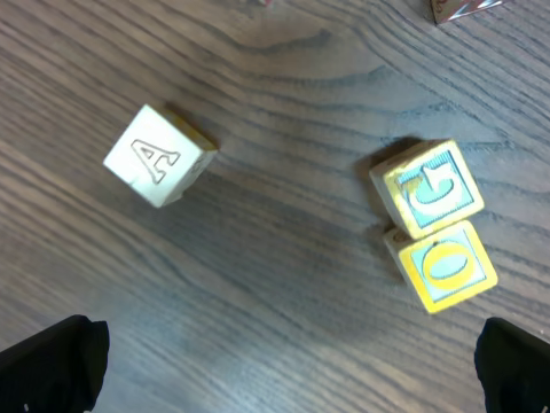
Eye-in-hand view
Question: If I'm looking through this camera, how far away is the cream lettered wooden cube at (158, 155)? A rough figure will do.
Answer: 0.15 m.

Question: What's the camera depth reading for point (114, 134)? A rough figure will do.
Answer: 0.18 m.

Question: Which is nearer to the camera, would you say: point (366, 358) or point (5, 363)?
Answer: Point (5, 363).

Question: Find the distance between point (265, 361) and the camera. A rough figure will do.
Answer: 0.19 m.

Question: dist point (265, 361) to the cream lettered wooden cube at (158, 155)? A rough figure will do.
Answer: 0.12 m.

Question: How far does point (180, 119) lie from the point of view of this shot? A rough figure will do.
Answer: 0.17 m.

